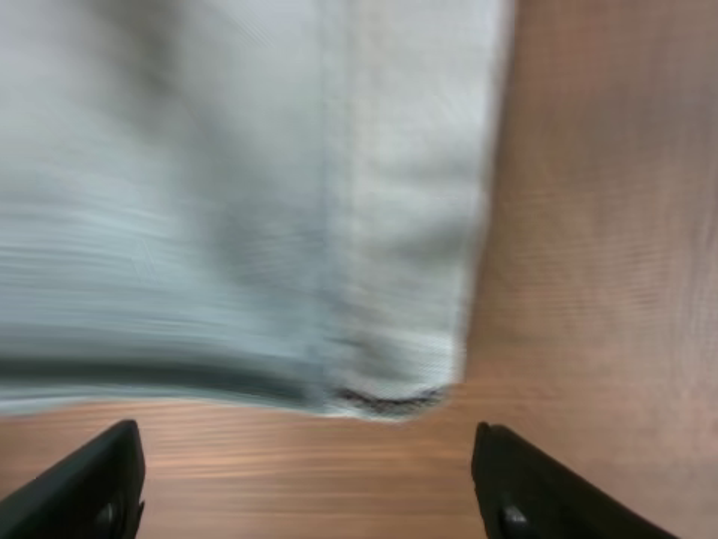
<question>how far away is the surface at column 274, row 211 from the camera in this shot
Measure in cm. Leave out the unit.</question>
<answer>12.9</answer>
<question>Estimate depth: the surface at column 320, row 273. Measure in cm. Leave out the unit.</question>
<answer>13.7</answer>
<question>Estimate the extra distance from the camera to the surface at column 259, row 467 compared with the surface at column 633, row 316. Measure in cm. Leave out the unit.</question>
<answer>3.6</answer>
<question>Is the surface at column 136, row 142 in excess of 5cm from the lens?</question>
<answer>yes</answer>
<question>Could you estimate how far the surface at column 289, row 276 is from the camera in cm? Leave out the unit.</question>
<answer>13.7</answer>
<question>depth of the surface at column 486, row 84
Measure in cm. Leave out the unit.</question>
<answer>11.3</answer>
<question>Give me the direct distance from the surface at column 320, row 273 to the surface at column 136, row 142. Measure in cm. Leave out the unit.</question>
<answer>6.0</answer>
